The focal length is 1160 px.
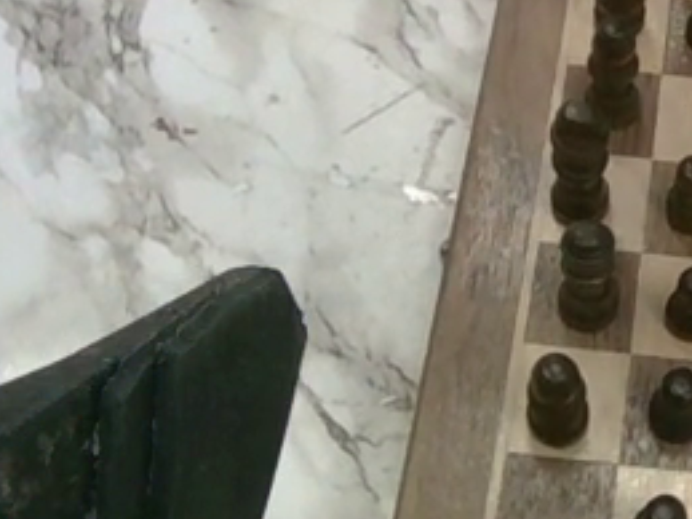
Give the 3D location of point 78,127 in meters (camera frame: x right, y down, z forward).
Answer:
(-0.083, -0.044, 0.408)

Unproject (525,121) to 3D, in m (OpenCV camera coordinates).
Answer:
(0.054, -0.042, 0.352)

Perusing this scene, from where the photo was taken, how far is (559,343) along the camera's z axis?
322 mm

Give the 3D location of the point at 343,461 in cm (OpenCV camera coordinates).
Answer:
(0.1, 5.6, 34.7)

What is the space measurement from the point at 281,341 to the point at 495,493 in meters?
0.171

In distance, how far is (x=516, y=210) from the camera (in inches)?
13.40

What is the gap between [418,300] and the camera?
1.186 ft

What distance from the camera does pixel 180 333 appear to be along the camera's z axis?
0.414 feet

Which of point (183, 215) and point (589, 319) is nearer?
point (589, 319)

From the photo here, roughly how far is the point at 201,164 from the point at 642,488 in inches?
6.97

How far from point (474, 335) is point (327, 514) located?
0.210 feet

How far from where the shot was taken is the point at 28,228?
396 millimetres

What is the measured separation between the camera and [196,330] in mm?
128

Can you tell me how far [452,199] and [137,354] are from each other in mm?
261

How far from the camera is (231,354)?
0.447 ft

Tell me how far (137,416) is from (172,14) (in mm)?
323

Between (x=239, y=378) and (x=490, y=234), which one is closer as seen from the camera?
(x=239, y=378)

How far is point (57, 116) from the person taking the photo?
0.411m

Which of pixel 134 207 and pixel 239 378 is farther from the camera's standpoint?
pixel 134 207

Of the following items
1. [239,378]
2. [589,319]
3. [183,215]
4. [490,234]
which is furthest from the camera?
[183,215]

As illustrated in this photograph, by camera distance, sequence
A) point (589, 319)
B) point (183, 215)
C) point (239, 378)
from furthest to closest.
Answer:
point (183, 215) > point (589, 319) > point (239, 378)

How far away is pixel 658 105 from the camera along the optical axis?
346 millimetres

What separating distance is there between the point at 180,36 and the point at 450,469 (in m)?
0.185
